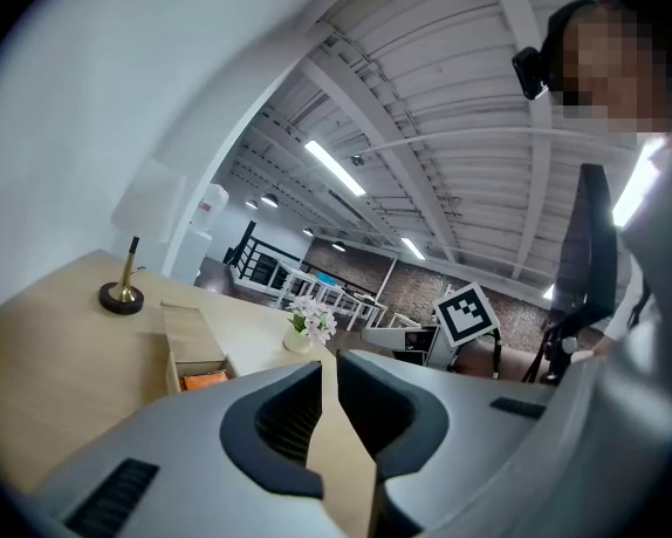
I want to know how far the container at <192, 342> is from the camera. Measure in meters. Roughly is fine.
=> Looks like 0.28 meters.
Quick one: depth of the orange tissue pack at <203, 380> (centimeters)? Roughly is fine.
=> Its depth is about 22 centimeters.
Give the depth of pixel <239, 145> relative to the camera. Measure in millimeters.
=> 3095 millimeters from the camera.
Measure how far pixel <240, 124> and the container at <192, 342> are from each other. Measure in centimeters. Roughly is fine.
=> My estimate is 127 centimeters.
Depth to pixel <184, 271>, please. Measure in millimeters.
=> 1264 millimeters.
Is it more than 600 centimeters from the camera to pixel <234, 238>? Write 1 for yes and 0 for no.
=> 0
